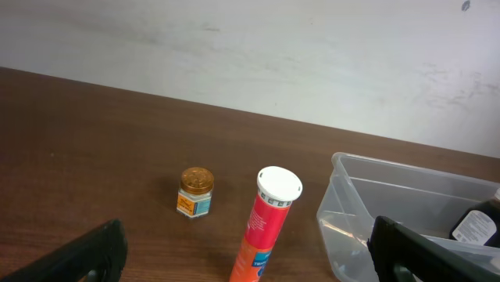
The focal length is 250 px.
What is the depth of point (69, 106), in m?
0.48
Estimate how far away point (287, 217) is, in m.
0.36
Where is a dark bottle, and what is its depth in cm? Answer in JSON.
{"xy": [476, 228], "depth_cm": 34.2}
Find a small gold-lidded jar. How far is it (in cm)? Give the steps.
Position in the image: (197, 176)
Edge pixels: (190, 217), (199, 168)
Apparent size = √((199 − 190)² + (217 − 168)²) = 50 px
True size ≈ 6.1 cm
Distance = focal length × true size ÷ apparent size = 250 × 6.1 ÷ 50 = 30.5 cm
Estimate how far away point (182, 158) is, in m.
0.42
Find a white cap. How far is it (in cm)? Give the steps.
Position in the image: (280, 184)
Edge pixels: (258, 173), (299, 194)
Apparent size = √((299 − 258)² + (194 − 173)²) = 46 px
True size ≈ 3.3 cm
Distance = focal length × true size ÷ apparent size = 250 × 3.3 ÷ 46 = 17.9 cm
